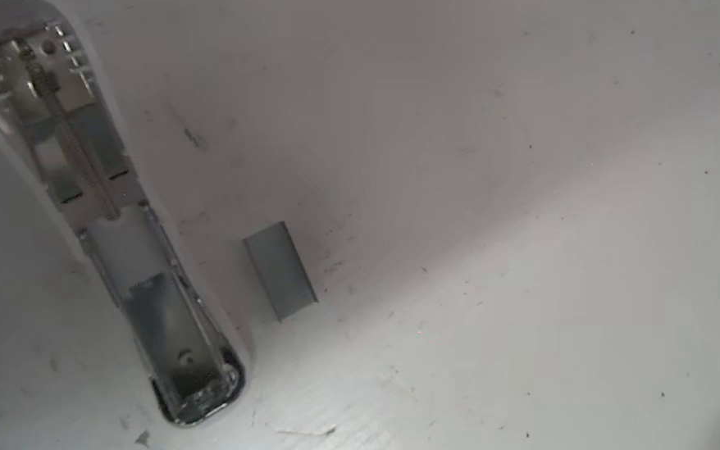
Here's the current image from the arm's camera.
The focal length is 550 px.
(1) Say which is more distant from the camera: the opened stapler at 93,208 or the table at 579,106.
Solution: The table
(2) Say which is more distant from the camera: the spot at 66,430 or the spot at 370,40.
Solution: The spot at 370,40
(3) Order the spot at 11,368 and the spot at 461,43 by distance to the camera: which is closest?
Solution: The spot at 11,368
(4) Work out how far the staples at 280,272 is from the camera's viewpoint.
Solution: Approximately 176mm
(5) Where along the depth axis is the spot at 330,121, counting from the camera?
Solution: Approximately 182mm
(6) Tell me if the spot at 222,269 is beyond 80mm from the camera. (yes/no)
Solution: Yes
